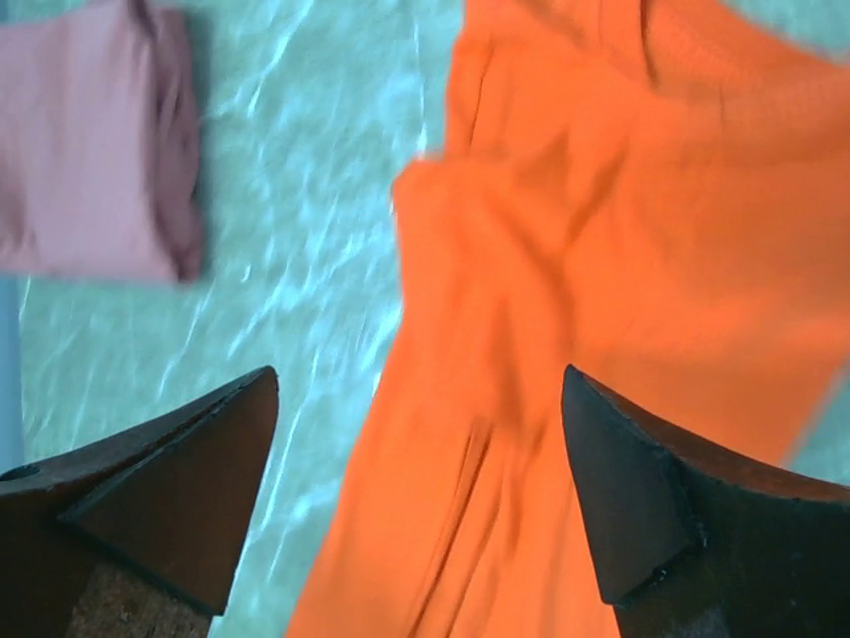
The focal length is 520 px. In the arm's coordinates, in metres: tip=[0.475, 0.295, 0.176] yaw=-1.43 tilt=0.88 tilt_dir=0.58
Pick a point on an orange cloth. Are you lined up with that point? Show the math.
Orange cloth: pixel (630, 213)
Where the gripper would land if it went straight down: (548, 329)
Gap right in the picture ≈ 0.037 m
Gap up in the picture ≈ 0.058 m
Picture right, in the arm's axes = (cos(yaw), sin(yaw)) = (cos(-1.43), sin(-1.43)) = (0.140, -0.990)
Picture up, in the arm's axes = (-sin(yaw), cos(yaw)) = (0.990, 0.140)
Move = gap right × picture right + gap up × picture up = 0.037 × (0.140, -0.990) + 0.058 × (0.990, 0.140) = (0.063, -0.029) m
New position = tip + move = (0.475, 0.295) + (0.063, -0.029) = (0.538, 0.266) m
Length of the move = √(0.063² + (-0.029)²) = 0.069 m
Lined up (within 0.02 m)? 0.069 ≥ 0.02, so no
